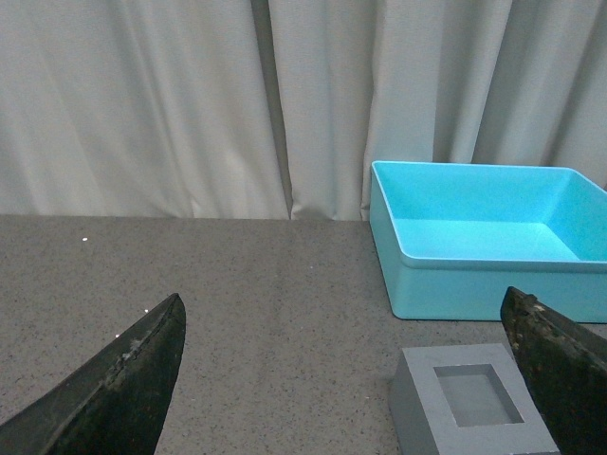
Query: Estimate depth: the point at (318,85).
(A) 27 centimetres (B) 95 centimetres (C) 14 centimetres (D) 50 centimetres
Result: (D)
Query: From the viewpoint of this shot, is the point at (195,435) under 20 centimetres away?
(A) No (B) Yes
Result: (A)
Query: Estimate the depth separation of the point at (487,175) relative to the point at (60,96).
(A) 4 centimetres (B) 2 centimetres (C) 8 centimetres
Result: (C)
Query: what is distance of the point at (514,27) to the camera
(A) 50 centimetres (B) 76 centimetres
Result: (A)
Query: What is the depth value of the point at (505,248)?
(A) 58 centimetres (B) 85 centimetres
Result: (A)
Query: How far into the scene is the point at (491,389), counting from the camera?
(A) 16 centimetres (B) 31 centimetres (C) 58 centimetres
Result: (B)
